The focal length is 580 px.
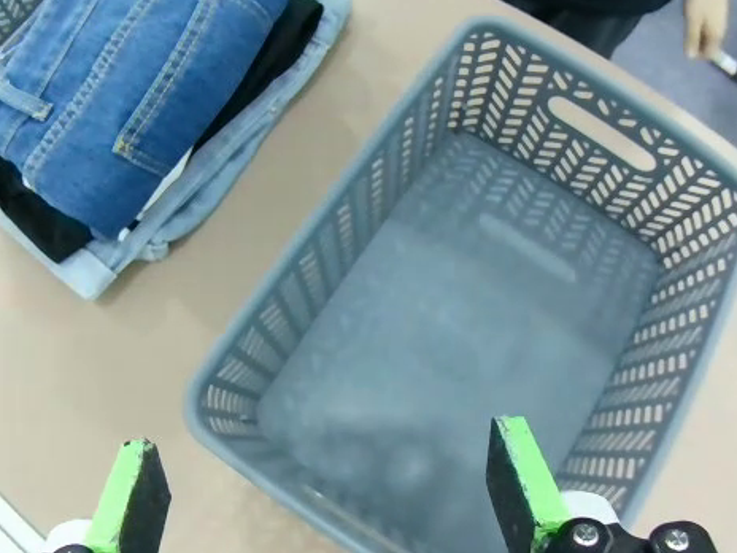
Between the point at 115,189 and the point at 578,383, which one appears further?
the point at 578,383

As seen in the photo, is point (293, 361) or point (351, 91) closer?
point (293, 361)

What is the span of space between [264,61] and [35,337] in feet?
0.894

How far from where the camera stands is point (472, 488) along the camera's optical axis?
14.52 inches

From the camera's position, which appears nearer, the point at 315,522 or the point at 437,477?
the point at 315,522

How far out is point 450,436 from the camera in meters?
0.379

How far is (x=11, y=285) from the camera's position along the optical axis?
0.406 m

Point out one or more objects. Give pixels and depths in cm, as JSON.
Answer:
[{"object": "pale light-blue denim bottoms", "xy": [84, 269], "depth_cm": 37.8}]

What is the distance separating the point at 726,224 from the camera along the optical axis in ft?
1.092

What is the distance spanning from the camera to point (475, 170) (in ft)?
1.431

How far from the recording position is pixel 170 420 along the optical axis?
38.1 centimetres

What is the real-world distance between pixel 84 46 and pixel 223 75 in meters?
0.098

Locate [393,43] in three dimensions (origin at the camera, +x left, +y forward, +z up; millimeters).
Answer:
(-22, 478, 204)

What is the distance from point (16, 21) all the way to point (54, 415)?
0.405m

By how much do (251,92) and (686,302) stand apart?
1.099 ft

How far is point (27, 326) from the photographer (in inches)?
15.60

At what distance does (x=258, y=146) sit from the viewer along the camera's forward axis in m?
0.441

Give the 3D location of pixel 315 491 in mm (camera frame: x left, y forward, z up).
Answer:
(30, 309, -121)
